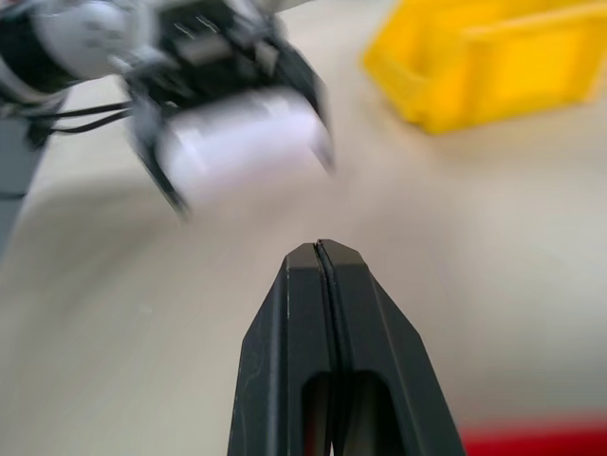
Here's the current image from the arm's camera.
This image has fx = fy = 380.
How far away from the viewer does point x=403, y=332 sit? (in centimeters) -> Approximately 6.4 cm.
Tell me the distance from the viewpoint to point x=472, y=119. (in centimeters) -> Approximately 29.0 cm.
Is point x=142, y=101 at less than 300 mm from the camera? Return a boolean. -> True
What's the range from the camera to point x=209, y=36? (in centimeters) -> Approximately 17.7 cm.
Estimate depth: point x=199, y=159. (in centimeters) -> Approximately 15.4 cm.
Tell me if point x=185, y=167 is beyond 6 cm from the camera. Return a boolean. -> True
